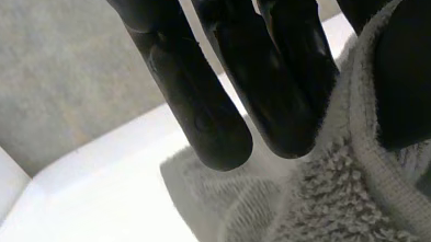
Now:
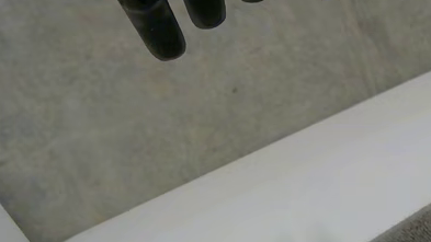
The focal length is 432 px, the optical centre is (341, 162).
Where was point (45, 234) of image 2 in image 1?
[32, 156]
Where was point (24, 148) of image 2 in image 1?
out of view
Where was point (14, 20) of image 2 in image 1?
out of view
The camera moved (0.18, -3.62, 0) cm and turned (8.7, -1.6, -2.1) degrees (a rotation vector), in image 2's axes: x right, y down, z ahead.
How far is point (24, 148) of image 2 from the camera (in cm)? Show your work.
Match in image 1: out of view, so can't triangulate
Estimated depth ≈ 58.8 cm
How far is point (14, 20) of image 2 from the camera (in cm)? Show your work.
Match in image 1: out of view, so can't triangulate
Estimated depth ≈ 54.8 cm
